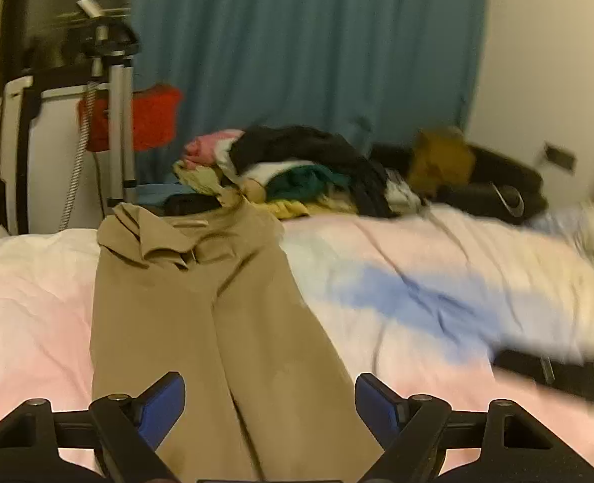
Compute the depth of the surface at (415,150) in camera coordinates.
a) 2.7 ft
b) 5.6 ft
Answer: b
Which one's further back, the surface at (330,122) or the surface at (334,291)?
a) the surface at (330,122)
b) the surface at (334,291)
Answer: a
the surface at (53,343) or the surface at (58,406) nearer to camera
a) the surface at (53,343)
b) the surface at (58,406)
Answer: b
How far does the surface at (404,114) sit from the surface at (330,122)?
a) 0.3 ft
b) 1.4 ft
c) 0.8 ft
d) 0.4 ft
Answer: b
